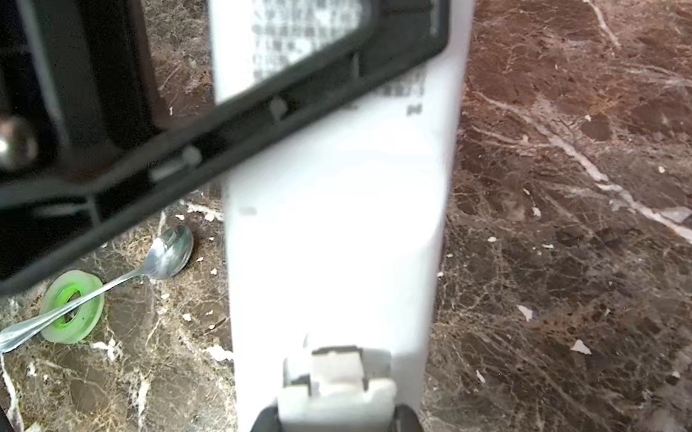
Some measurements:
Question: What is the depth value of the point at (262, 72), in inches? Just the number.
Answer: 2.8

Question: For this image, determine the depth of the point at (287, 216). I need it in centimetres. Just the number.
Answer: 8.2

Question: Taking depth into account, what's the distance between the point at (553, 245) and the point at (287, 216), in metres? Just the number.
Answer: 0.198

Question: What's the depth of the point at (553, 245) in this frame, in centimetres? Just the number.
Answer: 23.3

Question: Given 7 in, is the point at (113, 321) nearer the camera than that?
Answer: no

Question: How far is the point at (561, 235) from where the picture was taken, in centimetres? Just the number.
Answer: 23.4

